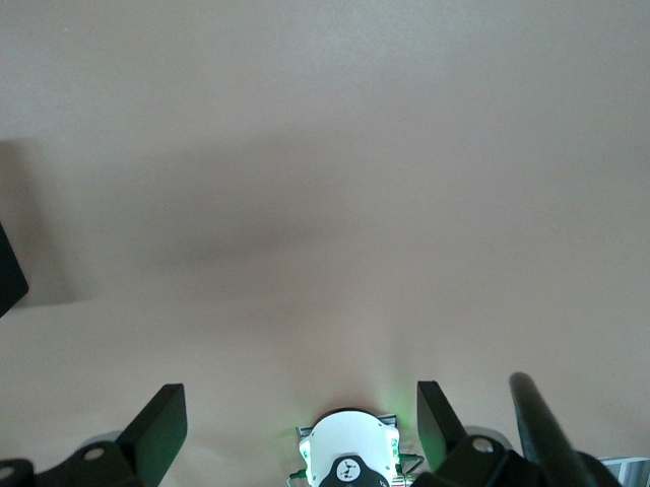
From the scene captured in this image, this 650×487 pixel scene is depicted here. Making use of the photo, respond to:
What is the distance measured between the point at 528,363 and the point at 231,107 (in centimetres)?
64.8

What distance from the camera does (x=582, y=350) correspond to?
0.686m

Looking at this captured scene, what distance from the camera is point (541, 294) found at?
25.13 inches

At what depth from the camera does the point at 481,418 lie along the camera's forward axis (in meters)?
0.742

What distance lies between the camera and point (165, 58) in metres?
0.488

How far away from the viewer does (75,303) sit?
2.036 ft

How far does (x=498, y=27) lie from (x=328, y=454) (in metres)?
0.683

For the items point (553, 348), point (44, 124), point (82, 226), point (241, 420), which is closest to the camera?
point (44, 124)

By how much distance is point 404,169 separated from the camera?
552 mm

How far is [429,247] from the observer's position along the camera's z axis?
1.965 ft

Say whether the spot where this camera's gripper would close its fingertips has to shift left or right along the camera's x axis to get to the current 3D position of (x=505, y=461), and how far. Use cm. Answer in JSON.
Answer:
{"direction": "right", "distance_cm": 5.8}

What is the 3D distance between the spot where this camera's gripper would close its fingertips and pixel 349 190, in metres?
0.422

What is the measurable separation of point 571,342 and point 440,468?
722mm

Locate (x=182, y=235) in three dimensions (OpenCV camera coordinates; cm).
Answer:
(-21.5, -1.4, 58.1)

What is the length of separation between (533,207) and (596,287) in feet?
0.631

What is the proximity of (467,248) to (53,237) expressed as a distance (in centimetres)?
62.1

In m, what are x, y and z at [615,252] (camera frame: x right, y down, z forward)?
(0.453, 0.011, 0.611)

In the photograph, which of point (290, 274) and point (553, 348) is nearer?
point (290, 274)

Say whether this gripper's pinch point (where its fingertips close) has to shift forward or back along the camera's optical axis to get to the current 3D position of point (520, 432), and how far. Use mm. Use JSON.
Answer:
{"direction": "back", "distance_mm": 46}

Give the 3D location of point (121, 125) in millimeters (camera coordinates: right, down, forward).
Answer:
(-273, -159, 517)

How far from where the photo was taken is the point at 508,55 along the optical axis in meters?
0.498

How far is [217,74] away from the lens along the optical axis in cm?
49.7

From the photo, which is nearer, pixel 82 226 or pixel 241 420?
pixel 82 226

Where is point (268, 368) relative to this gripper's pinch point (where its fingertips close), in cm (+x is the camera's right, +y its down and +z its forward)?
(-9.1, 15.5, 51.8)

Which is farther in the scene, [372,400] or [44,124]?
[372,400]

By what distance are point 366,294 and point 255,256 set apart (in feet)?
0.606

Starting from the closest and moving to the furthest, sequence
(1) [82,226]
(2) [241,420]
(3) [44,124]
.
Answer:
(3) [44,124], (1) [82,226], (2) [241,420]
